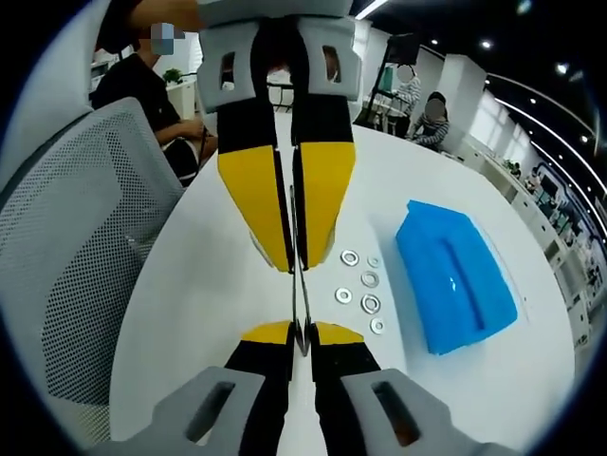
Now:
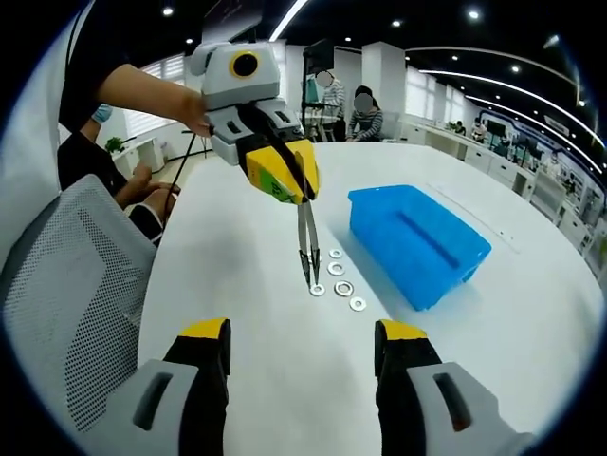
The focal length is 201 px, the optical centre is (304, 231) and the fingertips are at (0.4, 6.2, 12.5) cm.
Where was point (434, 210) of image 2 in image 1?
[481, 252]
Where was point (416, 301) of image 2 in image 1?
[433, 343]
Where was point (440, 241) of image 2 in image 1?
[474, 288]
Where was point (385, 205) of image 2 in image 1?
[438, 228]
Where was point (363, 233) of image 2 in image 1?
[408, 249]
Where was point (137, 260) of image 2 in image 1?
[158, 195]
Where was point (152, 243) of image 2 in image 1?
[179, 181]
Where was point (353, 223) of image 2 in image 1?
[400, 234]
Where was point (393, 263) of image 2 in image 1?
[425, 294]
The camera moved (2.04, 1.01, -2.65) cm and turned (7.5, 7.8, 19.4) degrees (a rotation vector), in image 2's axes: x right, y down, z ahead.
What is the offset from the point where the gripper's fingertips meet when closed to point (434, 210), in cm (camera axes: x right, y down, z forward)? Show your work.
Same point in image 1: (481, 252)
Lens distortion: too large to triangulate
Depth: about 23.5 cm
Right of the camera: about 18.0 cm
Down from the camera: about -2.9 cm
Offset = (right, down, depth) - fingertips = (18.0, -2.9, 23.5) - (0.4, 6.2, 12.5) = (17.6, -9.1, 11.0) cm
Is that point where the fingertips would close? no
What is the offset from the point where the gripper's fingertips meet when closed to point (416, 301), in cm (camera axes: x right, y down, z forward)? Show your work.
Same point in image 1: (433, 343)
Lens distortion: too large to triangulate
Depth: about 15.9 cm
Right of the camera: about 10.5 cm
Down from the camera: about 6.6 cm
Offset = (right, down, depth) - fingertips = (10.5, 6.6, 15.9) - (0.4, 6.2, 12.5) = (10.1, 0.4, 3.4) cm
Is that point where the fingertips would close? no
